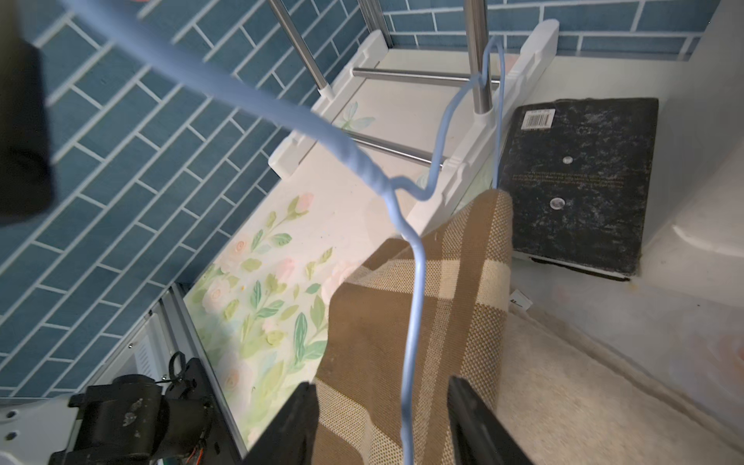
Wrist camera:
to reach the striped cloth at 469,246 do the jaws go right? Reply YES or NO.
YES

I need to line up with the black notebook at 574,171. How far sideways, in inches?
right: 9.3 in

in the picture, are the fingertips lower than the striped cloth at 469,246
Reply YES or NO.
YES

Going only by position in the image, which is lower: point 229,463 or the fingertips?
point 229,463

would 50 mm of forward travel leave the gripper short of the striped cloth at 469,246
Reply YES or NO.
YES

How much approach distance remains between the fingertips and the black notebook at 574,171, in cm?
about 25.4 cm

